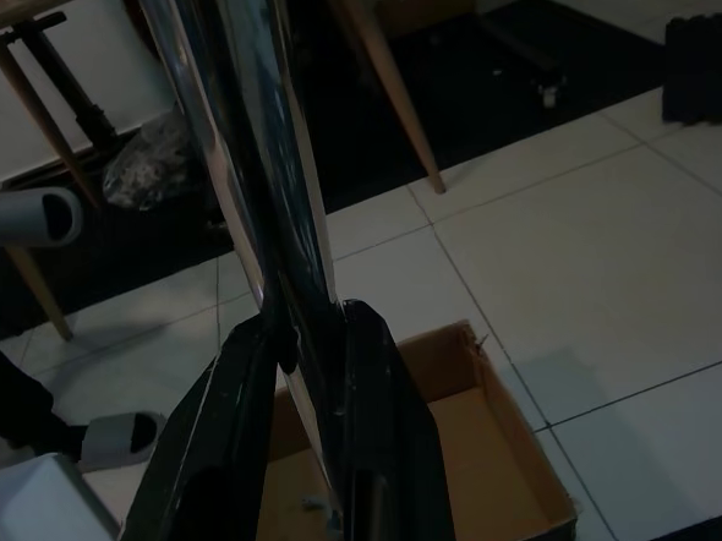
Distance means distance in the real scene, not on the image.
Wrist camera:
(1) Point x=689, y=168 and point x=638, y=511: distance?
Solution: 72.5 cm.
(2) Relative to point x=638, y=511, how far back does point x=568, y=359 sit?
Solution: 17.0 cm.
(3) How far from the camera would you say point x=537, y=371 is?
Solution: 78.7 cm.
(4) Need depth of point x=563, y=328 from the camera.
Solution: 82.9 cm.
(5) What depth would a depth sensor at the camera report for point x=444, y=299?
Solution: 94.1 cm.
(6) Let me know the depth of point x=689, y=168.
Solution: 101.2 cm.
